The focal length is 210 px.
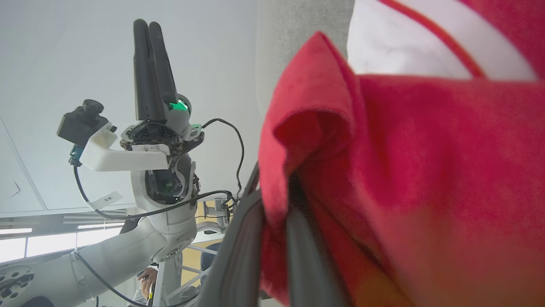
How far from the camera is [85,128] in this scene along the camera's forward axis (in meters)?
0.206

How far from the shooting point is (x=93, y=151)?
0.199 meters

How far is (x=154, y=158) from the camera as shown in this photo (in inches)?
8.03

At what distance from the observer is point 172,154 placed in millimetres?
223

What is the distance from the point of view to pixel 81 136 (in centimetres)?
20.5
